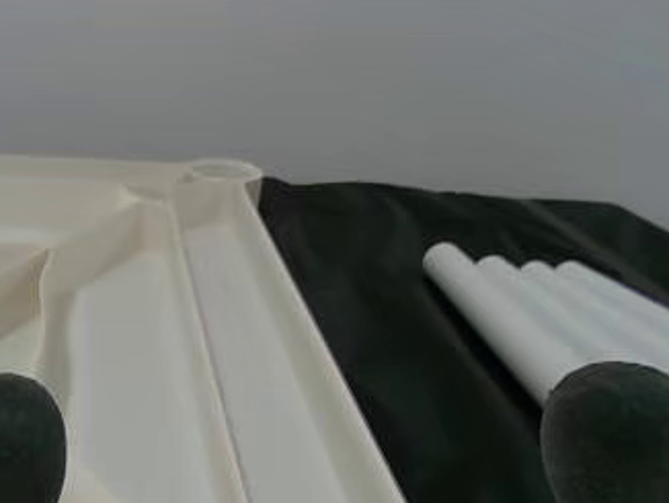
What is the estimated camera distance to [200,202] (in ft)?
1.82

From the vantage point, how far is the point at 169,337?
404 mm

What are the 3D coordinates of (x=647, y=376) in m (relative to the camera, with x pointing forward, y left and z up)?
(0.094, -0.034, -0.014)

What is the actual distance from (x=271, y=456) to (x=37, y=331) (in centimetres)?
14.6

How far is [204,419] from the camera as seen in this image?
1.092ft

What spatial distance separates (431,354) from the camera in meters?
0.45

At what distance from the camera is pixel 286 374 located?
0.37m

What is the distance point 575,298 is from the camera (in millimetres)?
491

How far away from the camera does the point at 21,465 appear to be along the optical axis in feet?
0.28

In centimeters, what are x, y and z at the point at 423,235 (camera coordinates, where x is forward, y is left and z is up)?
(61.2, -6.3, 1.0)

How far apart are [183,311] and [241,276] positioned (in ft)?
0.18

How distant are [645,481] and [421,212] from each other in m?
0.58

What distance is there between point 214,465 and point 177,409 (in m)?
0.05

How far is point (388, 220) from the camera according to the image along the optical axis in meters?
0.63

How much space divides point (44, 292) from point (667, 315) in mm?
334

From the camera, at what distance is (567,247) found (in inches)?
25.10

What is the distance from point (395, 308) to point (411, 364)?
67mm

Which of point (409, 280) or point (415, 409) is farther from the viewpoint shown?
point (409, 280)

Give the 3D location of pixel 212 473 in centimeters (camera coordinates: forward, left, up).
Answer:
(29.8, 4.5, -8.2)
